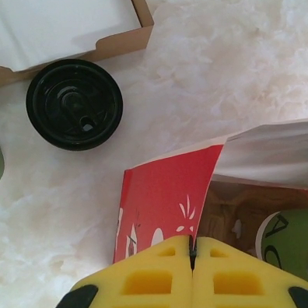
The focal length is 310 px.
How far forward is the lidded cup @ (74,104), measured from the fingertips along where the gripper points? Roughly 0.228 metres ahead of the tips.
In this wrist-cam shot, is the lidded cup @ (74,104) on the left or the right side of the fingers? It's left for the lidded cup @ (74,104).
